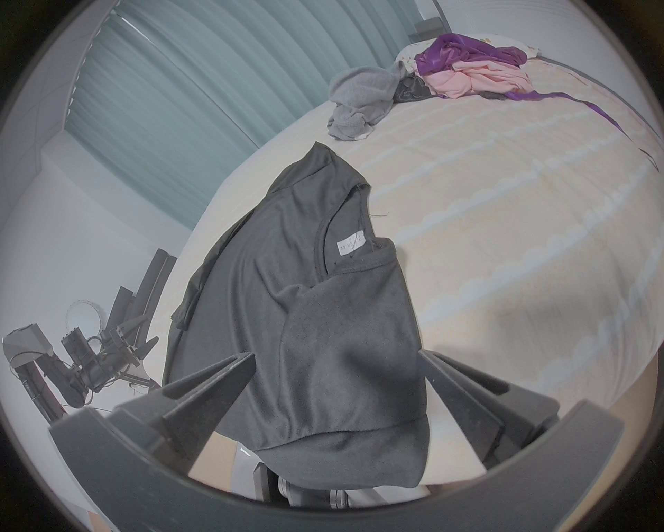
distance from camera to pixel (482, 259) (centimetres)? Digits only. 11.3
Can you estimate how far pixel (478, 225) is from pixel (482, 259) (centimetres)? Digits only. 3.3
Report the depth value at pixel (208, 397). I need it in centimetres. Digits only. 5.0
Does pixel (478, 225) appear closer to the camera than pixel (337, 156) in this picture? Yes.
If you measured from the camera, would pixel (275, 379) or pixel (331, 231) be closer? pixel (275, 379)
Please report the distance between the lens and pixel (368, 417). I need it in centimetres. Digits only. 10.2
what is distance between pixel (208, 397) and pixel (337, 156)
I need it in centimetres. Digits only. 34.6
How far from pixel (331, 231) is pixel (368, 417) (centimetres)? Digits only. 19.1
